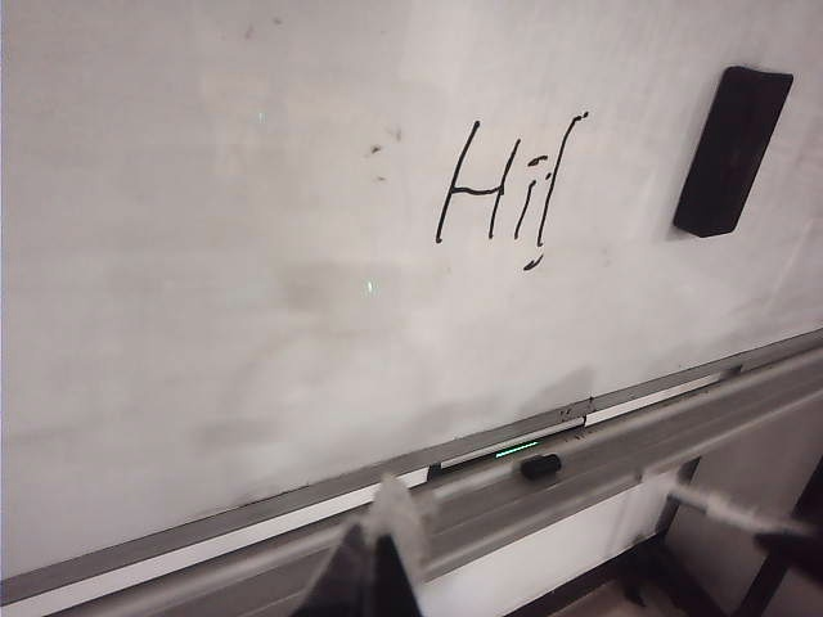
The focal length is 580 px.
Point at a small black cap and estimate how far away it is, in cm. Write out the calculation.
Position in the image: (540, 467)
Edge pixels: (518, 470), (560, 466)
Size in pixels = sqrt((560 - 518)^2 + (470 - 466)^2) = 42 px
True size ≈ 3.8 cm
Depth = focal length * true size / size in pixels = 580 * 3.8 / 42 = 52.5 cm
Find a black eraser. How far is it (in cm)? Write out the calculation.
Position in the image: (733, 151)
Edge pixels: (700, 140), (762, 161)
Size in pixels = sqrt((762 - 700)^2 + (161 - 140)^2) = 65 px
True size ≈ 5.4 cm
Depth = focal length * true size / size in pixels = 580 * 5.4 / 65 = 48.2 cm
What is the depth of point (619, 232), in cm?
45.1
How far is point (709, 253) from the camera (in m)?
0.543
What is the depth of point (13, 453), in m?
0.275
